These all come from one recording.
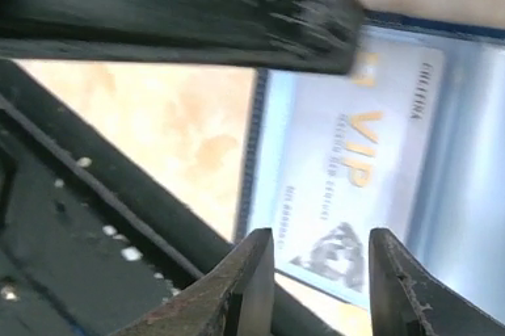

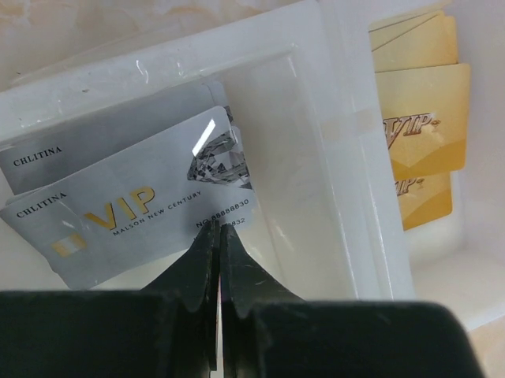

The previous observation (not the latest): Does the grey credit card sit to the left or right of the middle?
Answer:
right
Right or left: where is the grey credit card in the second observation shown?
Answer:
left
